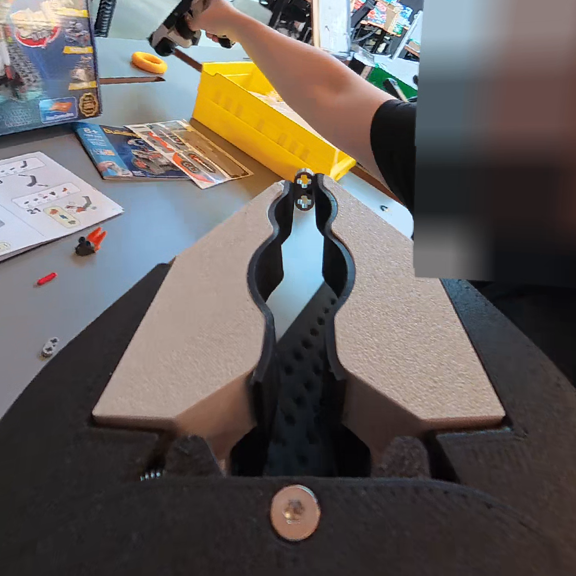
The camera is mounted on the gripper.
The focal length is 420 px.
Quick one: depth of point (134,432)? Around 6.9 centimeters.
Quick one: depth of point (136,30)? Around 308.4 centimeters.
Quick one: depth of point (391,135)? Around 45.3 centimeters.
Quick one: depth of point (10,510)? Around 6.2 centimeters.
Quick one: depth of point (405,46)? Around 359.3 centimeters.
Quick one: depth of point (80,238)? Around 40.9 centimeters.
